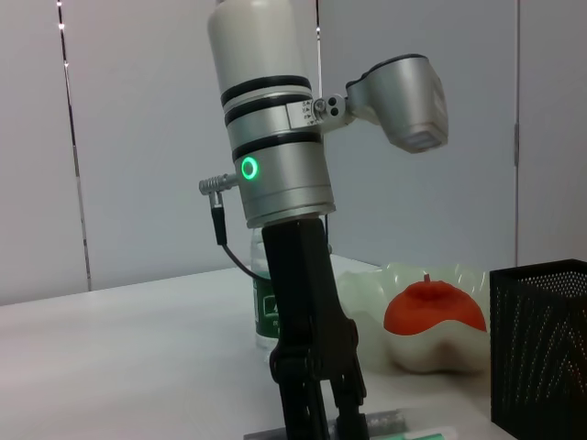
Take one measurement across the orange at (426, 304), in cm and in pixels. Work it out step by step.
Real size ≈ 7.5 cm
Edges: (388, 306), (475, 302)
Size in the image = √((475 − 388)² + (306 − 302)²) = 87 px
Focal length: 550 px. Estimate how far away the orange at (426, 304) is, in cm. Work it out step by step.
Depth = focal length × real size / size in the image = 550 × 7.5 / 87 = 47.4 cm
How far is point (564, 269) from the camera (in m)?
0.40
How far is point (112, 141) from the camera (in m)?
0.84
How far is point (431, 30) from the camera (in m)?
0.74
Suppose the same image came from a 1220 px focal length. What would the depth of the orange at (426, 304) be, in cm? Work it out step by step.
Depth = focal length × real size / size in the image = 1220 × 7.5 / 87 = 105.2 cm
